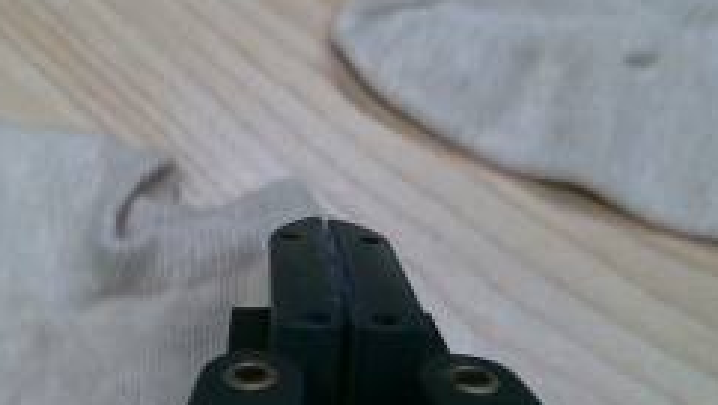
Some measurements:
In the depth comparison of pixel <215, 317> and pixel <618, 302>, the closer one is pixel <215, 317>.
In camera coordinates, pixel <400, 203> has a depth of 5.5 inches.
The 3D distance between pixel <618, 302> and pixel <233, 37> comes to 4.1 inches.
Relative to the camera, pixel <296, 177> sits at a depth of 5.5 inches.
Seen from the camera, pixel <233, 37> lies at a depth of 6.2 inches.
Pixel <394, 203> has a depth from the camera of 5.5 inches.
